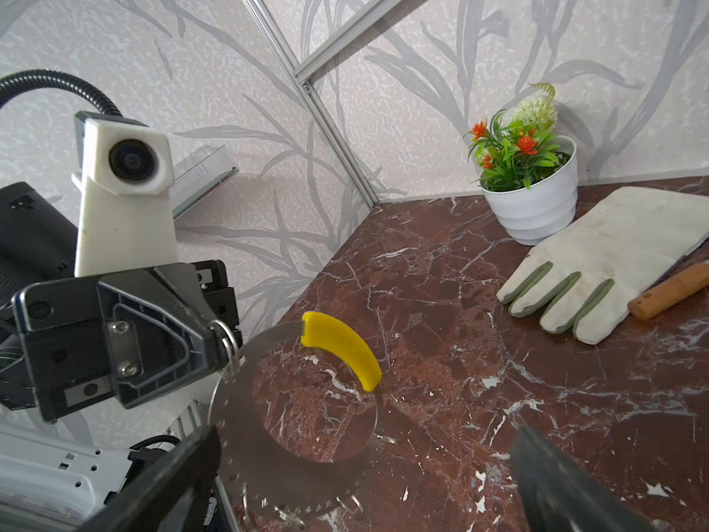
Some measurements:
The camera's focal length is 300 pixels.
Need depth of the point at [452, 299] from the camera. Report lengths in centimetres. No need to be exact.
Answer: About 50 centimetres.
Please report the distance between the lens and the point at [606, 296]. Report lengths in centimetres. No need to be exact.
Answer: About 34 centimetres.
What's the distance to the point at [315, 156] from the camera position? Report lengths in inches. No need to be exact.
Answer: About 34 inches.
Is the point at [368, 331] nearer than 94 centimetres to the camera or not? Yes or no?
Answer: Yes.
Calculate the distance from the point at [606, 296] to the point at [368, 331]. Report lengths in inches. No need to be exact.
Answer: About 14 inches.
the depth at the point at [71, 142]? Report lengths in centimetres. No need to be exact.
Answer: About 58 centimetres.
